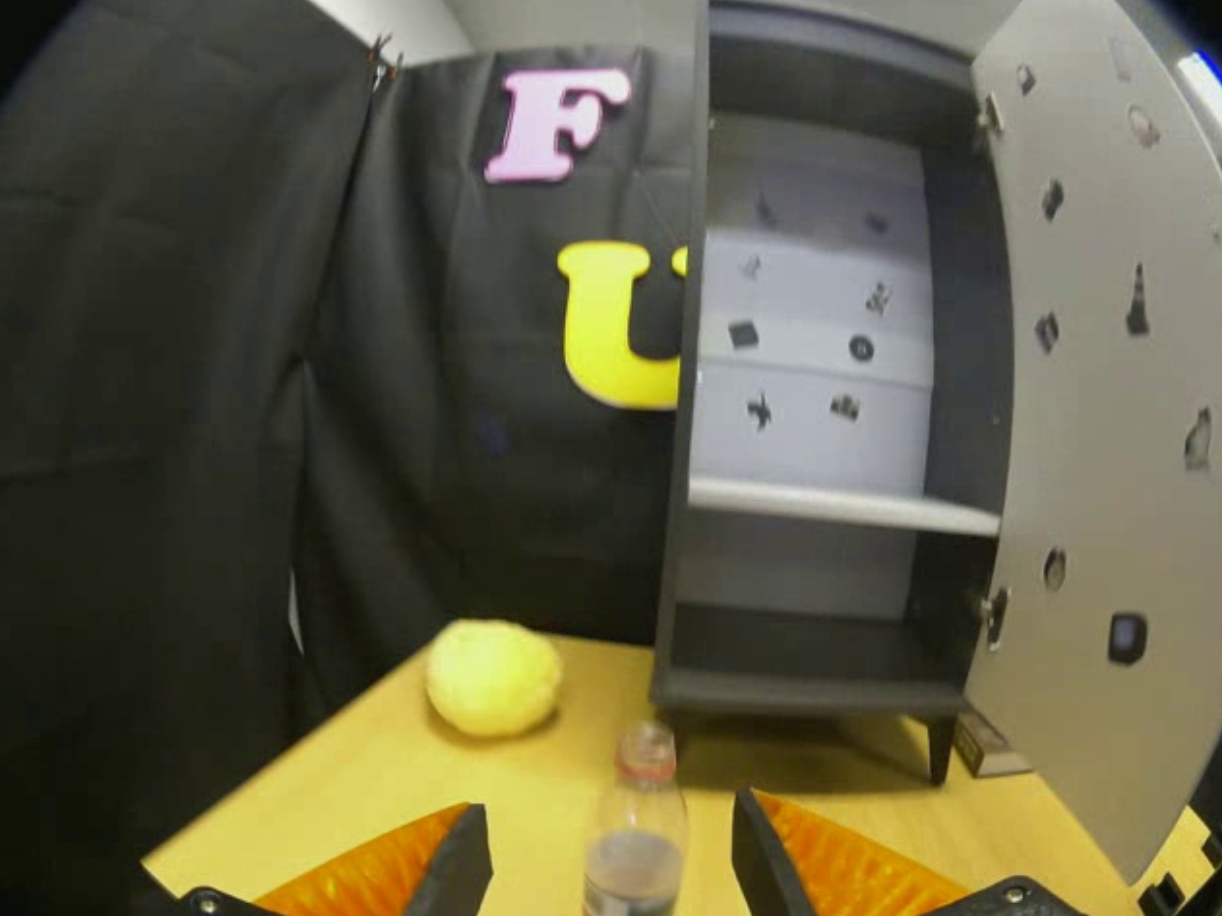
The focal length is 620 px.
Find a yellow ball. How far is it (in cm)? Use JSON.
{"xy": [494, 678], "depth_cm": 64.1}
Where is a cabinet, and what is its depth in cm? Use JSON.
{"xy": [818, 386], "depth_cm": 79.2}
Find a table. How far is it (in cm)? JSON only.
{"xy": [343, 793], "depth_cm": 50.3}
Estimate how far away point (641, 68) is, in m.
0.97
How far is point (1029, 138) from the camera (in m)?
0.39
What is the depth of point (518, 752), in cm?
63.4
